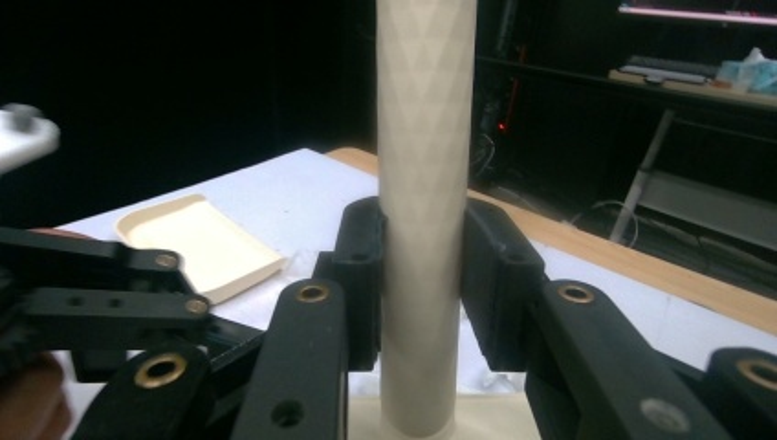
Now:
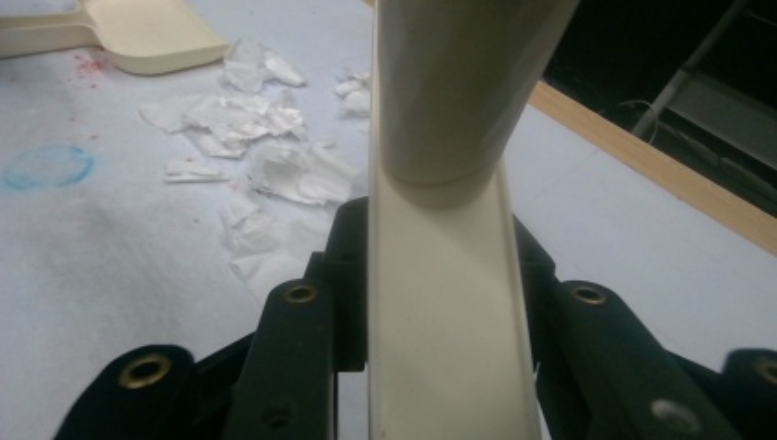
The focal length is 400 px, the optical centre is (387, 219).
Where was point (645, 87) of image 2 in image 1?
[612, 185]
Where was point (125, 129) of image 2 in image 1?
hidden
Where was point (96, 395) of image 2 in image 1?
on the gripper
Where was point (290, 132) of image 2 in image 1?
hidden
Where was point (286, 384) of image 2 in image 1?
on the gripper
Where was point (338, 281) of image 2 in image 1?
on the gripper
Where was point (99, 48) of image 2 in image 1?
hidden
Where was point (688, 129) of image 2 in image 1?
[663, 219]
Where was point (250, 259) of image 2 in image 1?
out of view
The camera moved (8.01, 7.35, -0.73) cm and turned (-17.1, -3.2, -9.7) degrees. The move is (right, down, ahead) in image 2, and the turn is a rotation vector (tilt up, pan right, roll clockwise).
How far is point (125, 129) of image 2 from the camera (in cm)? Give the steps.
Match in image 1: hidden, so can't triangulate
Depth by eye ≈ 29.9 cm
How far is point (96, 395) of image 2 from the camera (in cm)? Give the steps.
Match in image 1: it moves with the camera, so can't triangulate
Depth by eye ≈ 5.4 cm
